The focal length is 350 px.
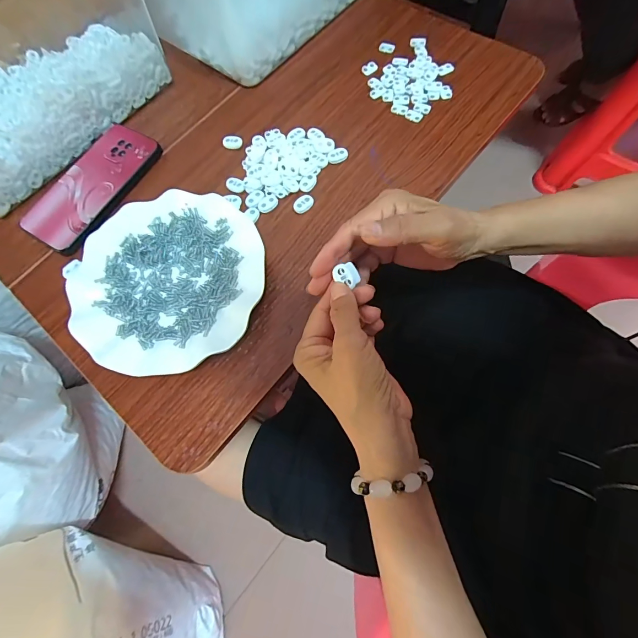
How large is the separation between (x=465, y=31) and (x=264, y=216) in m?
0.347

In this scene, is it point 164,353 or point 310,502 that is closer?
point 164,353

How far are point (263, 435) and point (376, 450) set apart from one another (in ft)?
0.662

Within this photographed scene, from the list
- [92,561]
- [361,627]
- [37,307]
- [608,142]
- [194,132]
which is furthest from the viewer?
[608,142]

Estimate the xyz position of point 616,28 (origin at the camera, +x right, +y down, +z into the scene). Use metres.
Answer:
(0.545, -0.531, 0.643)

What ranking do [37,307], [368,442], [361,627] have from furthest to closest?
[37,307] > [361,627] > [368,442]

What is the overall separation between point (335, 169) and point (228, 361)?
0.763 ft

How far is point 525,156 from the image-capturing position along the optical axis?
98.6cm

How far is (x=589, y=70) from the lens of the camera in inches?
28.87

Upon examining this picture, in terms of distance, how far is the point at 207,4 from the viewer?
0.394 metres

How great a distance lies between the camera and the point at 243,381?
0.315m

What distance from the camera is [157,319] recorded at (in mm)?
333

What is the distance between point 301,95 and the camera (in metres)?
0.423

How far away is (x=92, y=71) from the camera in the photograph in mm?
420

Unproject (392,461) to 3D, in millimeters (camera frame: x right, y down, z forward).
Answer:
(46, 90, 221)

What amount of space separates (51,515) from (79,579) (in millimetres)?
111

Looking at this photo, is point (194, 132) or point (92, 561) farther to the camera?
point (92, 561)

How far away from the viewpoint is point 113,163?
1.317 feet

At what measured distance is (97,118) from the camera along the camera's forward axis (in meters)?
0.414

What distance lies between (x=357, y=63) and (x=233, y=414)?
43.4cm

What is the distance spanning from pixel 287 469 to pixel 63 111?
456 millimetres

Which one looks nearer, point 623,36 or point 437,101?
point 437,101

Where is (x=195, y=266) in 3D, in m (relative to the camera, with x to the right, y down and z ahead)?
(-0.123, -0.052, 0.351)
